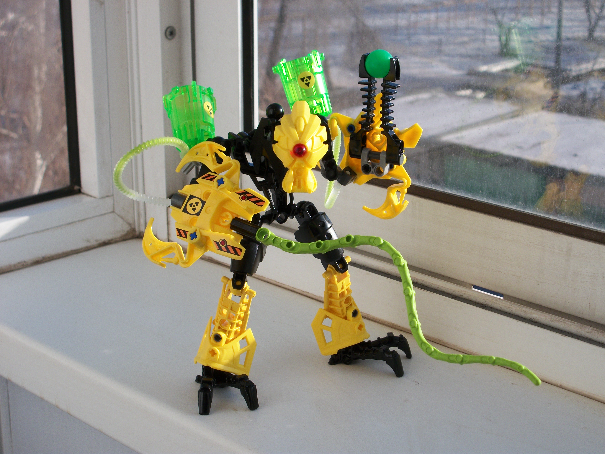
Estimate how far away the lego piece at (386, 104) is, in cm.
65.2
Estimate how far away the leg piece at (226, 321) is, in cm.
67.7
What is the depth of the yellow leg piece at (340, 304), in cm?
70.2
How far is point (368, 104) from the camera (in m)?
0.66
